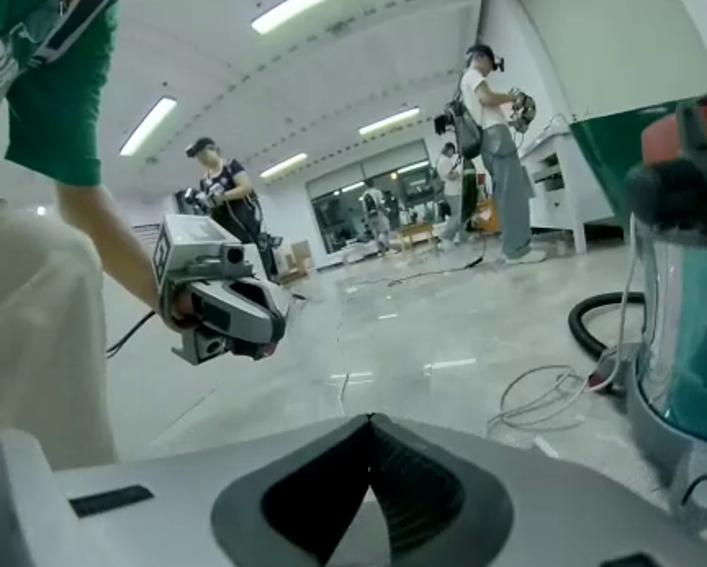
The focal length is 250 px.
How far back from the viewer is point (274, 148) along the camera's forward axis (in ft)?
15.692

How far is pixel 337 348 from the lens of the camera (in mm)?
995

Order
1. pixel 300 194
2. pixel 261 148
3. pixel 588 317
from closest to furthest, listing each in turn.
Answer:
pixel 588 317, pixel 261 148, pixel 300 194

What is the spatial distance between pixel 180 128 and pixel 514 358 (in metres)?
4.598

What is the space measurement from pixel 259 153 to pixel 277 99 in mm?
1782

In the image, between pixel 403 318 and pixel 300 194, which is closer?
pixel 403 318

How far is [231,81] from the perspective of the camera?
2498 mm

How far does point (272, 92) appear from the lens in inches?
119.08

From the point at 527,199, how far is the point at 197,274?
167.8 cm

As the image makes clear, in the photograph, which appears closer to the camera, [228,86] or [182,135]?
[228,86]

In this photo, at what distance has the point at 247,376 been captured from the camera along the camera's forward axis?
0.959 metres

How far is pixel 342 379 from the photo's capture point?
0.732m

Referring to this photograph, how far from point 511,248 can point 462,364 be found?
1.140 m

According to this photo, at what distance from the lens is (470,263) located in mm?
1898

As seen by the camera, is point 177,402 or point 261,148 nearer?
point 177,402

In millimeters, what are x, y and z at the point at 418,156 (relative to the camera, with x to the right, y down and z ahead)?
(1350, -2739, 4878)

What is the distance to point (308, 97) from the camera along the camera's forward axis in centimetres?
341.3

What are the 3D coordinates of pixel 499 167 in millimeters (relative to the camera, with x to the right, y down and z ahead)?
(858, -700, 1256)

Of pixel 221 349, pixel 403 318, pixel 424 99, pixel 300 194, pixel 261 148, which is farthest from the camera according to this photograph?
pixel 300 194

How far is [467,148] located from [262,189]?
5570mm

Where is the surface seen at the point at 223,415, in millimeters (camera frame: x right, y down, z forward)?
(-424, 417, 691)

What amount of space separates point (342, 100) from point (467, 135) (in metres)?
3.443

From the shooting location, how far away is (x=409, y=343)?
2.753ft
